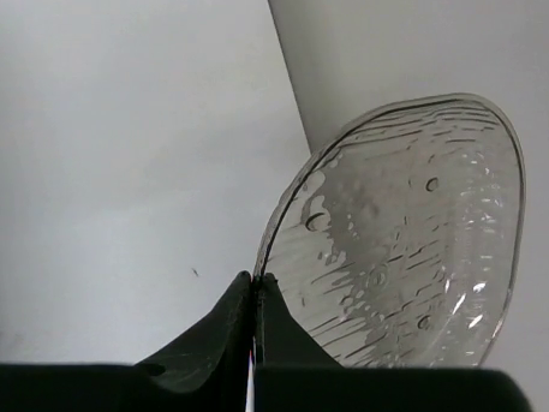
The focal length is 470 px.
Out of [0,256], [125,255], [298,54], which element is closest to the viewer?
[0,256]

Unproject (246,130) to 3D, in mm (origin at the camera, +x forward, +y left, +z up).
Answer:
(419, 24, 66)

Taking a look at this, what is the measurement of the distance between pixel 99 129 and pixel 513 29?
0.291 meters

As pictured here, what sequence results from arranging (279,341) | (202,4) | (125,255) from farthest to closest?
(202,4) → (125,255) → (279,341)

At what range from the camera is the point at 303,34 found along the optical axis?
43.8 centimetres

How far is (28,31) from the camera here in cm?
35.3

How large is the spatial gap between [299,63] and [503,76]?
0.694 feet

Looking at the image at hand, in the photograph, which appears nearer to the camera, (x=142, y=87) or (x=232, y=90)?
(x=142, y=87)

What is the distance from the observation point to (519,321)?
12.31 inches

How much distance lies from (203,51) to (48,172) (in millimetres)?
163

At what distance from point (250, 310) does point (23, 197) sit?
29.4cm

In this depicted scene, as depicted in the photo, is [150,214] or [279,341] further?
[150,214]

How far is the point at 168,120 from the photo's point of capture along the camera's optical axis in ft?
1.283

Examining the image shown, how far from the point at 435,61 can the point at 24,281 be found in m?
0.326

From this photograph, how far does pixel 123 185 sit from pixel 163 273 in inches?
3.03

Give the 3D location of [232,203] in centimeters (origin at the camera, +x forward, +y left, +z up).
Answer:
(40.9, 3.6, 0.2)

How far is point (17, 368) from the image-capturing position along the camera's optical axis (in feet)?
0.109

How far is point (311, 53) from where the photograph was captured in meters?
0.437

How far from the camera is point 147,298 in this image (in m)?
0.373

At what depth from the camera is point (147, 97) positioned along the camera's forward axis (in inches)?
15.17

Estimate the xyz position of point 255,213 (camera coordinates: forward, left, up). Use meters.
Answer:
(0.416, 0.017, -0.007)

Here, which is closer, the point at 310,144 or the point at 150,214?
the point at 150,214

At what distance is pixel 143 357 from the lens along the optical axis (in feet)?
1.211
